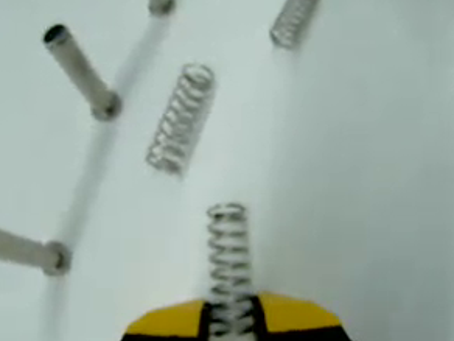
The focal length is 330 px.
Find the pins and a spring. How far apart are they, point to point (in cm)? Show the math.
Pins: pixel (80, 70), depth ≈ 13.0 cm
Spring: pixel (227, 251), depth ≈ 12.9 cm
Difference across the image ≈ 9.8 cm
Depth difference = 13.0 - 12.9 = 0.1 cm
Distance = √(difference across the image² + depth difference²) = √(9.8² + 0.1²) = 9.8 cm
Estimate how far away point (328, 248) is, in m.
0.126
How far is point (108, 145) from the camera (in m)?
0.156
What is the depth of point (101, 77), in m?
0.175
